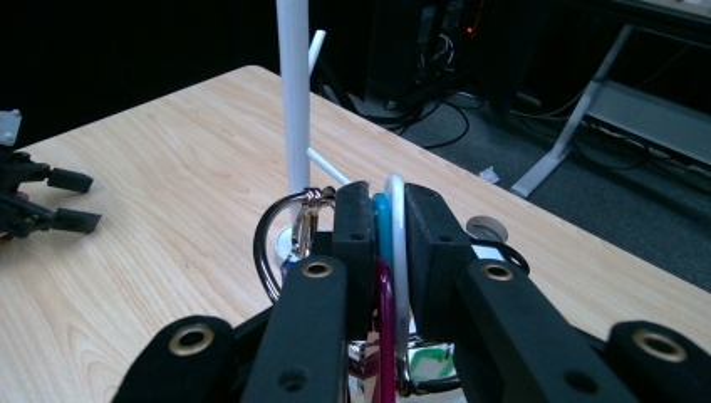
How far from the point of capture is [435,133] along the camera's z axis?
1.716m

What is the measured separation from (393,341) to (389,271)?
0.017m

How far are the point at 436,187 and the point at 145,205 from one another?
0.367m

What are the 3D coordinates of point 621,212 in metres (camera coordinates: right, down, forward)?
(1.031, 0.043, 1.400)

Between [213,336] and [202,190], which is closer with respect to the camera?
[213,336]

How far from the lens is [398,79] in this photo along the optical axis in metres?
1.652

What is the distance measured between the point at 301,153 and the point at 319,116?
31.0cm

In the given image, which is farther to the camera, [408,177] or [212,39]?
[212,39]

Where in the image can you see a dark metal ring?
[270,244]

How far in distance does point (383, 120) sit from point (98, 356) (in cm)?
157.0

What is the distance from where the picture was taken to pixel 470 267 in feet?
0.240

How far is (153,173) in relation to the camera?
48.1 cm

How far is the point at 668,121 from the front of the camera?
4.150ft

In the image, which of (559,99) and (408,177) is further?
(559,99)

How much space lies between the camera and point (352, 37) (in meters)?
1.583

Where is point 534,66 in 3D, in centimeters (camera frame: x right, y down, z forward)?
(92.3, -69.4, 186.7)

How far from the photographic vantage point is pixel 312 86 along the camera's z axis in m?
1.653

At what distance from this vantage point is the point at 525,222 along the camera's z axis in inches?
17.58
